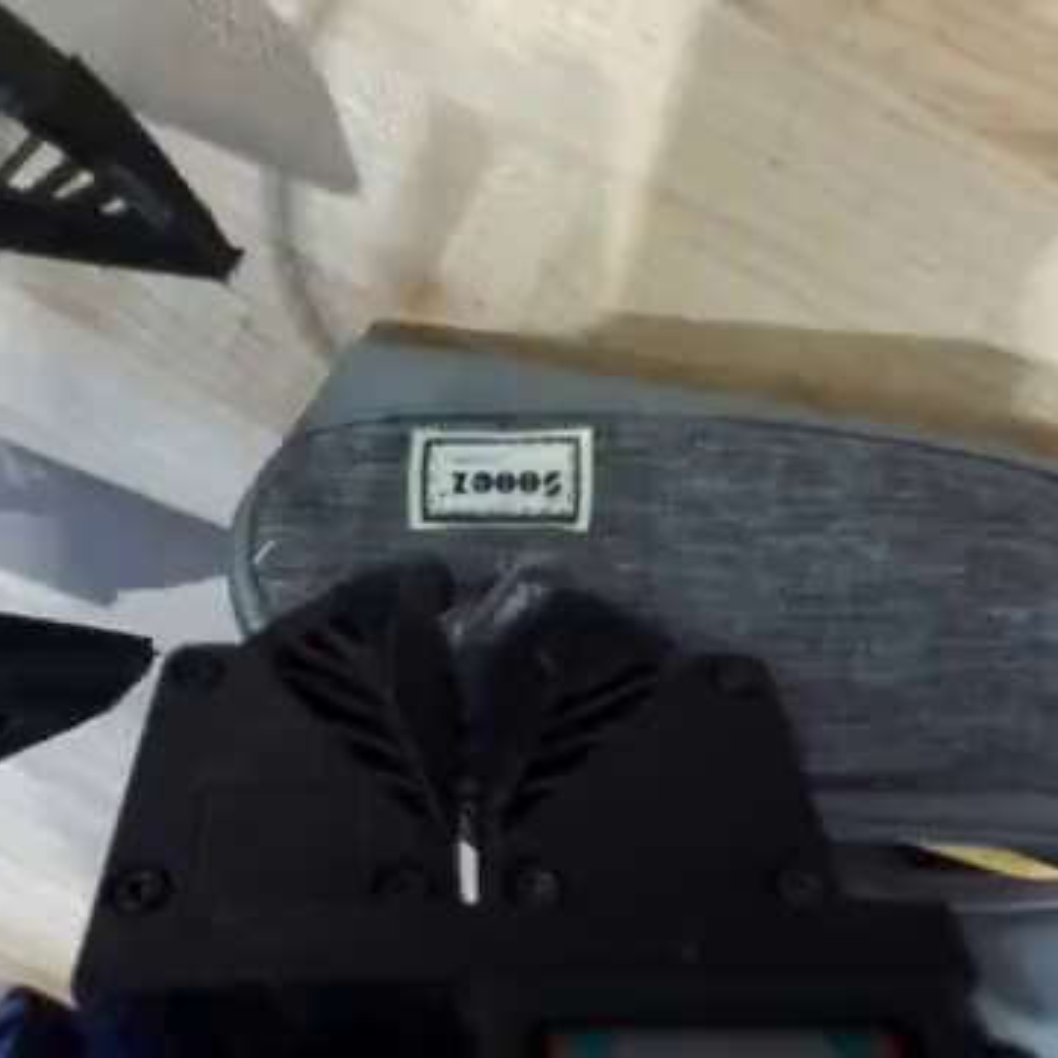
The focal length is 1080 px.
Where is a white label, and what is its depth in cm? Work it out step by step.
Location: (492, 480)
Endpoints: (407, 479), (592, 479)
Span in pixels = 592 - 407 = 185 px
Actual span ≈ 3.8 cm
Distance from the camera = focal length · actual span / span in pixels = 1080 · 3.8 / 185 = 22.2 cm
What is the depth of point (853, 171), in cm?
21.5
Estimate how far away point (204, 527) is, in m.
0.287
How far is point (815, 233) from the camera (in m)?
0.222
